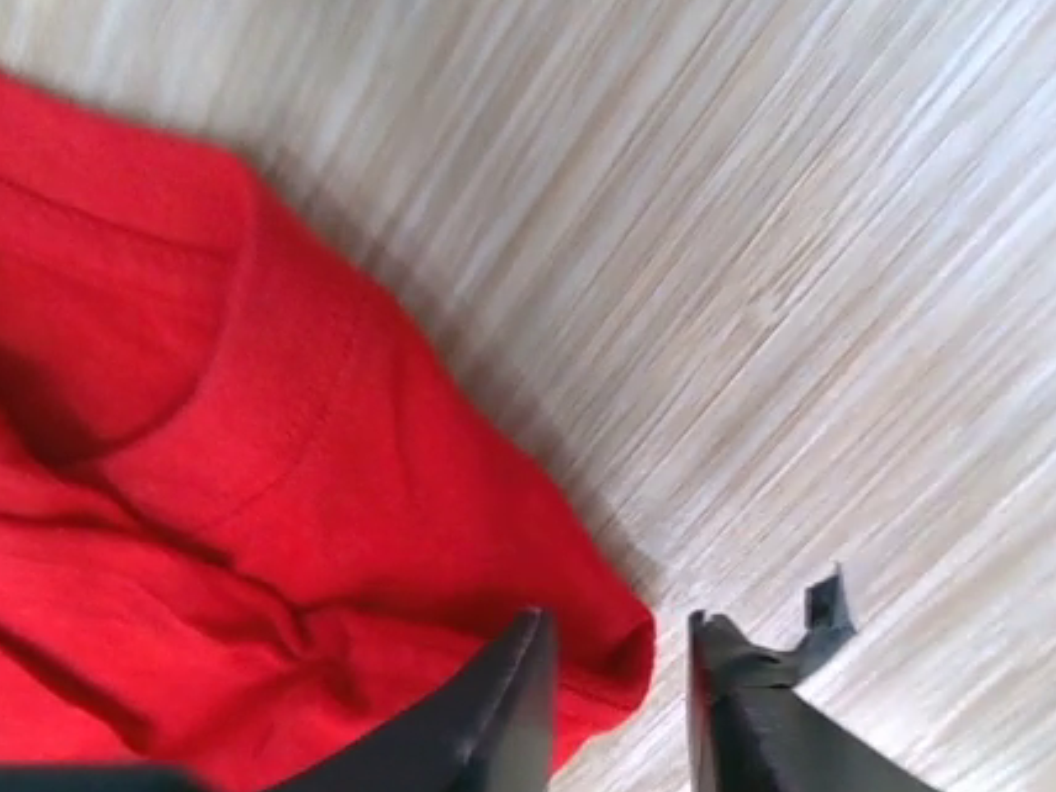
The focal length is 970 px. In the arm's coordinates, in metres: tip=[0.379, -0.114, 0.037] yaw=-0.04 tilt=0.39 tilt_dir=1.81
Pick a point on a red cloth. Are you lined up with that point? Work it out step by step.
Red cloth: pixel (183, 511)
Going straight down, the gripper lands at: (637, 551)
Error right in the picture ≈ -0.076 m
Error up in the picture ≈ 0.010 m
Picture right, in the arm's axes = (cos(yaw), sin(yaw)) = (cos(-0.04), sin(-0.04)) = (0.999, -0.040)
Picture up, in the arm's axes = (-sin(yaw), cos(yaw)) = (0.040, 0.999)
Move = error right × picture right + error up × picture up = -0.076 × (0.999, -0.040) + 0.010 × (0.040, 0.999) = (-0.076, 0.013) m
New position = tip + move = (0.379, -0.114) + (-0.076, 0.013) = (0.303, -0.101) m
Distance to move = √((-0.076)² + 0.013²) = 0.077 m
Lined up (within 0.02 m)? 0.077 ≥ 0.02, so no
